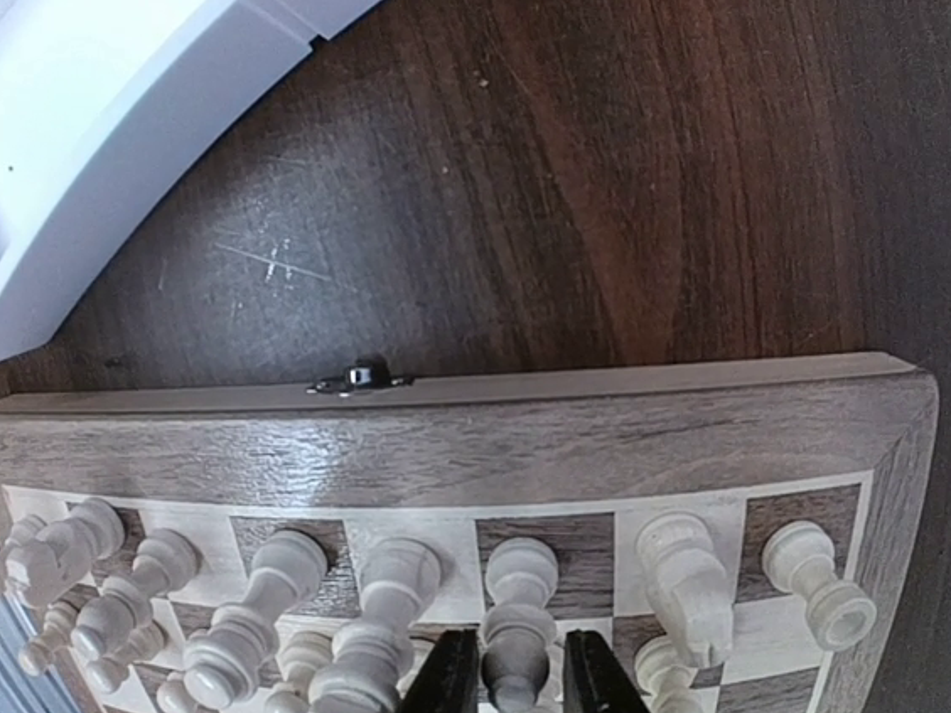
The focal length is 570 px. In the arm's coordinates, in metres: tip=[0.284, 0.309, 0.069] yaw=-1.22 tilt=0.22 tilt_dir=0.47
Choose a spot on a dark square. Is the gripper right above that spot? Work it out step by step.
Dark square: pixel (579, 538)
Spot straight below the gripper: (520, 659)
Gap right in the picture ≈ 0.012 m
Gap up in the picture ≈ 0.007 m
Picture right, in the arm's axes = (cos(yaw), sin(yaw)) = (cos(-1.22), sin(-1.22)) = (0.344, -0.939)
Picture up, in the arm's axes = (-sin(yaw), cos(yaw)) = (0.939, 0.344)
Move = gap right × picture right + gap up × picture up = 0.012 × (0.344, -0.939) + 0.007 × (0.939, 0.344) = (0.011, -0.009) m
Target = tip + move = (0.284, 0.309) + (0.011, -0.009) = (0.295, 0.300) m
Distance to move = √(0.011² + (-0.009)²) = 0.014 m
Lined up (within 0.02 m)? 0.014 < 0.02, so yes
